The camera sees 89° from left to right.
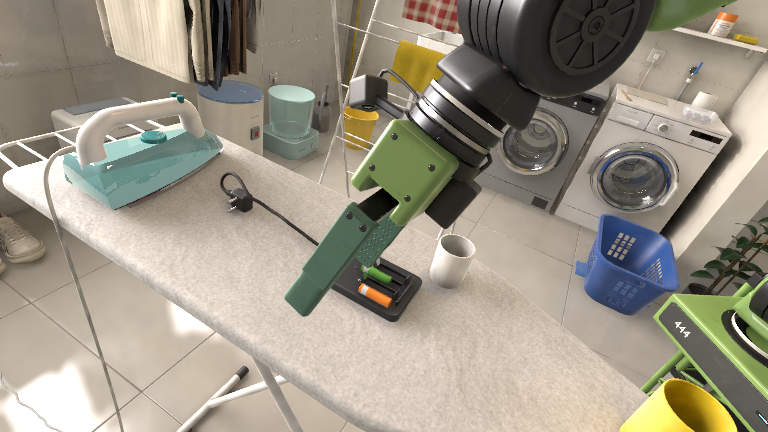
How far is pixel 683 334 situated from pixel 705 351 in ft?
0.163

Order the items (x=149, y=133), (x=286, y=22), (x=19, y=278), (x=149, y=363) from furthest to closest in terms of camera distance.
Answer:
(x=286, y=22)
(x=19, y=278)
(x=149, y=363)
(x=149, y=133)

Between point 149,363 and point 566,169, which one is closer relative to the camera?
point 149,363

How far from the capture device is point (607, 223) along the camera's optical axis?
2341 millimetres

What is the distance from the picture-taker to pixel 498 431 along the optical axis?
17.97 inches

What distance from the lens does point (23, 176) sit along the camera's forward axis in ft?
2.175

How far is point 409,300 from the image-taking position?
0.579m

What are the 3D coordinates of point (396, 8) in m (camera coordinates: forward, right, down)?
(3.225, 0.103, -1.709)

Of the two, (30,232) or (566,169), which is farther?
(566,169)

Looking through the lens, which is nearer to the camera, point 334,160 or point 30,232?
point 30,232

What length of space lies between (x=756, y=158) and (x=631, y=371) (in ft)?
4.022

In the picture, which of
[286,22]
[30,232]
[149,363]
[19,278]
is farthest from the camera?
[286,22]

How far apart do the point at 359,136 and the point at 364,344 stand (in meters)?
2.528

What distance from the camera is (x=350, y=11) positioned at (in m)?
3.404

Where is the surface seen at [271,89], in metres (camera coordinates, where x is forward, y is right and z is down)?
(2.576, -0.740, -0.832)

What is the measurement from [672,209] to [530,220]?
811 mm

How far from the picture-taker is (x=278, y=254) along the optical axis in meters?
0.627

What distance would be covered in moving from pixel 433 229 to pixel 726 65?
82.27 inches

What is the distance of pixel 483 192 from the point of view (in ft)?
9.312

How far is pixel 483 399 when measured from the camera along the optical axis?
0.487m

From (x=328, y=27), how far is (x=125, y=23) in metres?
2.224

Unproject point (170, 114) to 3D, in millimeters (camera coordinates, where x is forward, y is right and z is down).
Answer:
(691, -377, -179)

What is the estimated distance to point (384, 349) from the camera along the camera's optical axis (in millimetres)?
519
